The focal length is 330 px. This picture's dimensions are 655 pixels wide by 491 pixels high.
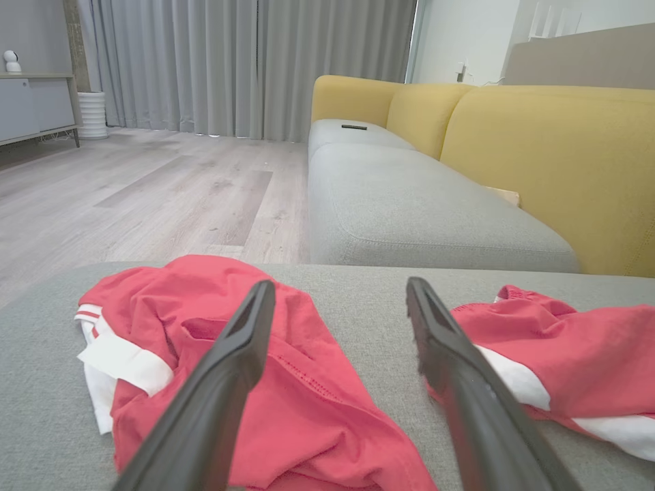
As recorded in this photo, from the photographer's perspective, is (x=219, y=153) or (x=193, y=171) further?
(x=219, y=153)

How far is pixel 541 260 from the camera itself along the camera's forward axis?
2.258 ft

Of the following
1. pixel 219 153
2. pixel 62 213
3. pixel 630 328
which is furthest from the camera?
pixel 219 153

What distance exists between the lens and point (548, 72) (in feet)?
4.500

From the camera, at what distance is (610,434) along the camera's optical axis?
0.212 metres

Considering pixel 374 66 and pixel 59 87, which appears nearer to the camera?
pixel 59 87

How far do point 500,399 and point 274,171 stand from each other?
240.5cm

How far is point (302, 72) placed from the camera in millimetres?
3370

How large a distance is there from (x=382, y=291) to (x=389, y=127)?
2.447 metres

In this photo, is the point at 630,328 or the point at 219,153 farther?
the point at 219,153

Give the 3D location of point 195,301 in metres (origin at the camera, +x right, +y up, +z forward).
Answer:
(-0.106, -0.045, 0.269)

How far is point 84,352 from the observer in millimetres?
227

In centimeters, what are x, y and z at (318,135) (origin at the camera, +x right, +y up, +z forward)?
(-4.8, 62.9, 193.7)

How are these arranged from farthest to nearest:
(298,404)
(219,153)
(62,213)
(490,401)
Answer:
(219,153) → (62,213) → (298,404) → (490,401)

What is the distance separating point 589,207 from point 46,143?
331.4cm

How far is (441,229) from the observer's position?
683 millimetres

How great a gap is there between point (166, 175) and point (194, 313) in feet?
6.716

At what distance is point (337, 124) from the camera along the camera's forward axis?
86.31 inches

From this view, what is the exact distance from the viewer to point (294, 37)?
10.619ft

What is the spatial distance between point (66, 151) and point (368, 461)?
2.976 meters

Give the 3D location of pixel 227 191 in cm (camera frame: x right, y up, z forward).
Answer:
(-55.0, 29.4, 187.1)

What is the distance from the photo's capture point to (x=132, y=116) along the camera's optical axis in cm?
341.0

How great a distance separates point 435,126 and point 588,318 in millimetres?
1610
